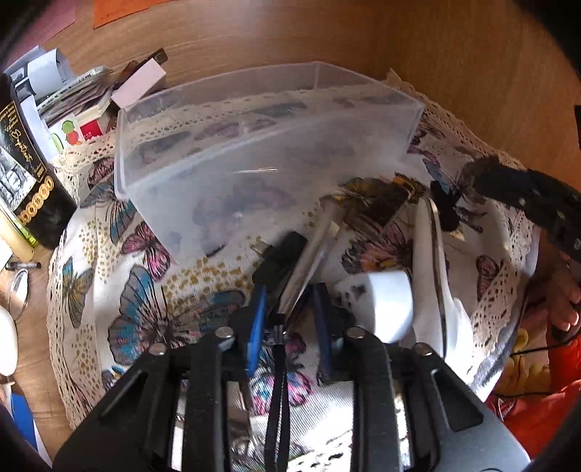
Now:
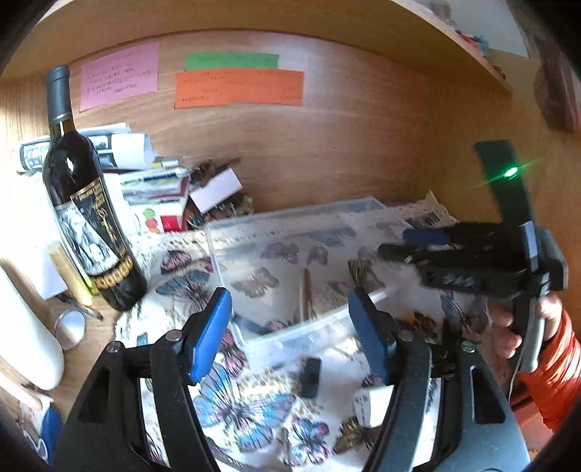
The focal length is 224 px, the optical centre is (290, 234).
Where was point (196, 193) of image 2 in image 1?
[117, 92]
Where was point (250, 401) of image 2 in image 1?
[180, 310]
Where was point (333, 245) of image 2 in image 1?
[281, 116]
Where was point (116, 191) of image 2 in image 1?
[33, 113]
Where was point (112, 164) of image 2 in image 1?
[30, 92]
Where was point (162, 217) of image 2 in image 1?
[82, 126]
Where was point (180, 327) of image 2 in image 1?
[101, 235]
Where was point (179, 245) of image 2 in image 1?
[103, 152]
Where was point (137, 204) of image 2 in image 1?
[54, 121]
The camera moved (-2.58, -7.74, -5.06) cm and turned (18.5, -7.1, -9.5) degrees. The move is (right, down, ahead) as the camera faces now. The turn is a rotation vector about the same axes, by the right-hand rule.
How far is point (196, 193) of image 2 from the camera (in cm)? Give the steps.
Match in image 1: (117, 92)
Lens distortion: too large to triangulate
Depth ≈ 28.9 cm
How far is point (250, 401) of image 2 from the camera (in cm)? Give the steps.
Match in image 1: (180, 310)
Lens distortion: too large to triangulate
Depth ≈ 15.6 cm
